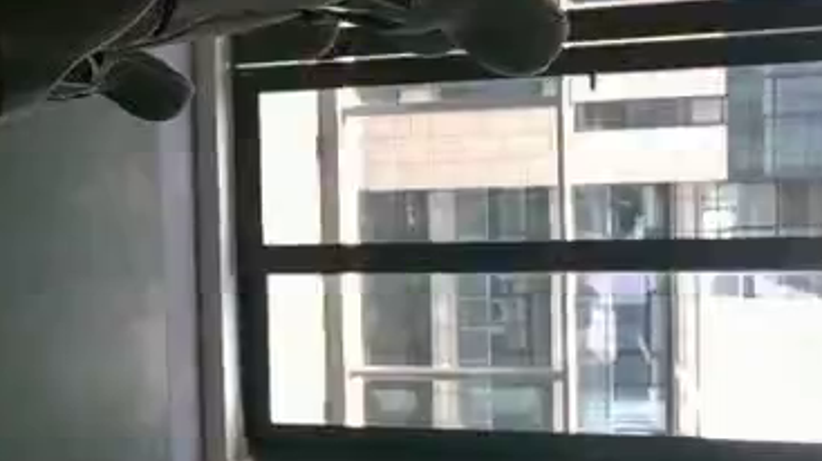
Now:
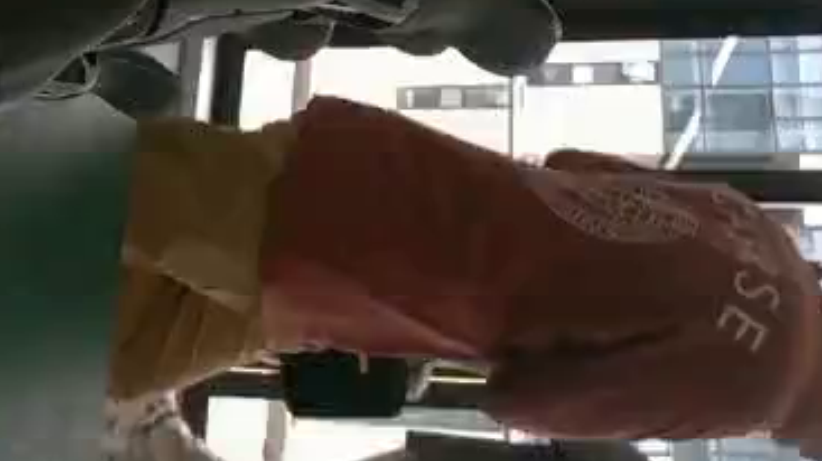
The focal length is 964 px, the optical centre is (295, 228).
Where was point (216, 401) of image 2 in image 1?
[266, 98]
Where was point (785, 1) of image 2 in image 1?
out of view
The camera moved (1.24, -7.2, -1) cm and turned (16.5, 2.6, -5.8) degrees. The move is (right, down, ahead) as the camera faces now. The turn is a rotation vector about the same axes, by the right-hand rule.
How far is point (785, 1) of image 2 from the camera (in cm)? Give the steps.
Match in image 1: out of view, so can't triangulate
Depth ≈ 192.0 cm
